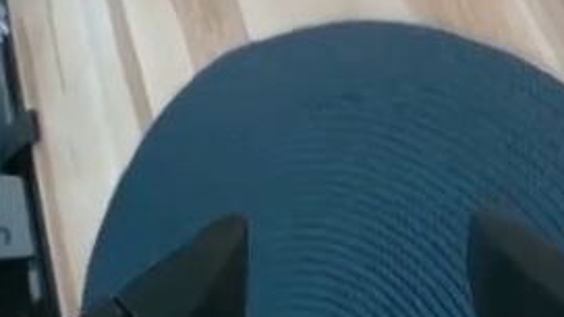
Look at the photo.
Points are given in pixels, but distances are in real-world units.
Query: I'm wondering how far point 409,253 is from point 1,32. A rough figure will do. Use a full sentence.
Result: Taking depth into account, point 1,32 and point 409,253 are 43 cm apart.
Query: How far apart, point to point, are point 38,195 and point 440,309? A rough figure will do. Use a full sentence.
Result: Going straight from point 38,195 to point 440,309 covers 34 cm.
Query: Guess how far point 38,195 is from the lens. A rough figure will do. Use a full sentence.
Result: In this image, the depth of point 38,195 is roughly 50 cm.
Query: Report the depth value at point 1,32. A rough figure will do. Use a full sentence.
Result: The range from the camera to point 1,32 is 56 cm.
